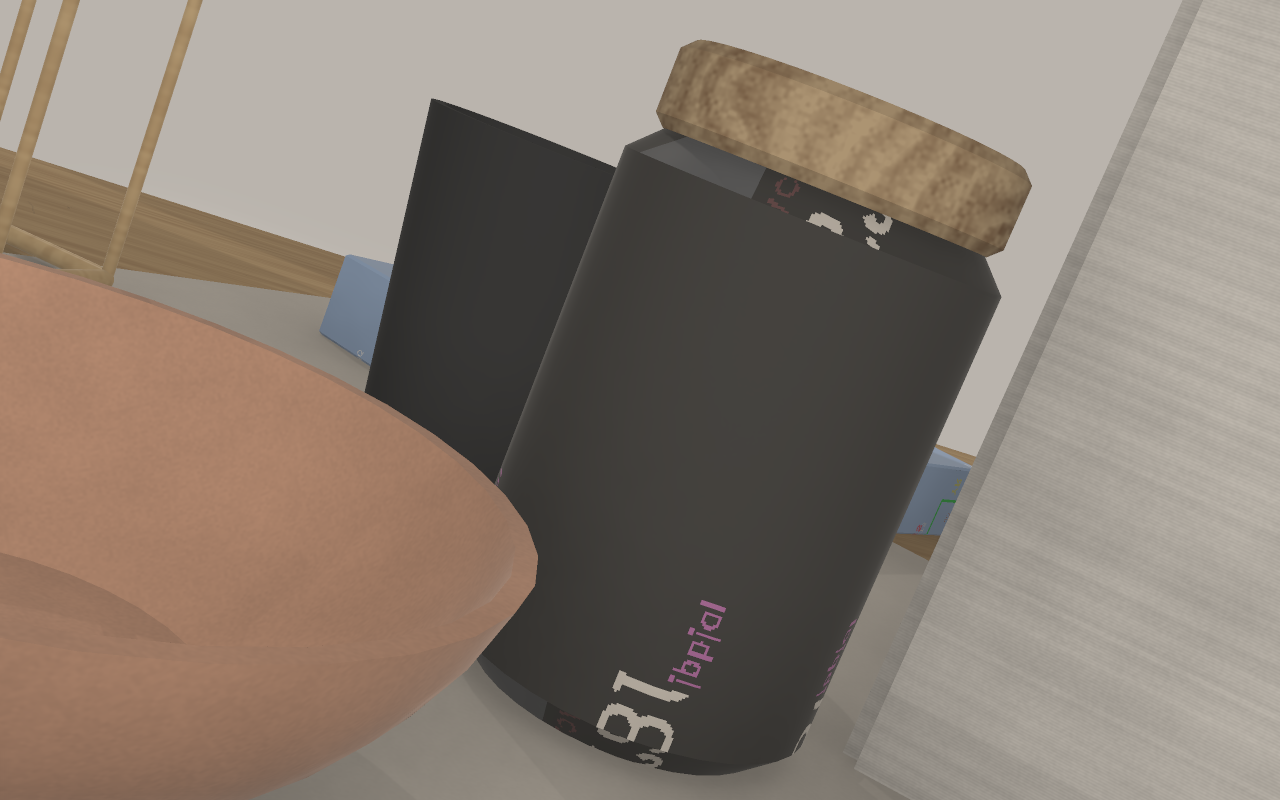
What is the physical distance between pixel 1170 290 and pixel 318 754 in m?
0.163

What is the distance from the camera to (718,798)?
0.220 m

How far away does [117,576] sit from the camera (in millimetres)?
200

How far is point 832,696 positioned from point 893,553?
0.515ft

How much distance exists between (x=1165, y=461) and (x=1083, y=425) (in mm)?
14

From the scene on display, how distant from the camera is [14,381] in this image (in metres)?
0.209

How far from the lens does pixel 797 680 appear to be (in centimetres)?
22.1

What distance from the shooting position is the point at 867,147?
19.9 cm

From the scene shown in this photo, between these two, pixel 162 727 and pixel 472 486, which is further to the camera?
pixel 472 486

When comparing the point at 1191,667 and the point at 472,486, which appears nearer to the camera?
the point at 472,486

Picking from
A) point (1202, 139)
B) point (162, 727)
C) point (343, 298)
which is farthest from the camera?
point (343, 298)

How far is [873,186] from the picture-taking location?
0.200 m

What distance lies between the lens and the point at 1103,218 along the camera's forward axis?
0.786ft

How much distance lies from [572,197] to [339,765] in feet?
0.466

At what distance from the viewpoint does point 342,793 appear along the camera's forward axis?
0.179 metres

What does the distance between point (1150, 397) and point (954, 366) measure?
41mm

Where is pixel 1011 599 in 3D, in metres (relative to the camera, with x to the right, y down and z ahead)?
(0.065, 0.035, 0.243)

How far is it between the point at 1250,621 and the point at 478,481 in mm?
131

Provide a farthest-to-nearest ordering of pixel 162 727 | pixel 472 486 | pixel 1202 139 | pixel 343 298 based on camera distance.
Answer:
pixel 343 298 > pixel 1202 139 > pixel 472 486 > pixel 162 727

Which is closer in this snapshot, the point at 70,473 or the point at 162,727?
the point at 162,727

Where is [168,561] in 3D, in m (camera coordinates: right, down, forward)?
(-0.069, 0.024, 0.203)

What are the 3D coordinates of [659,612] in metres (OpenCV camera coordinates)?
(0.003, 0.032, 0.210)

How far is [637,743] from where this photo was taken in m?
0.214
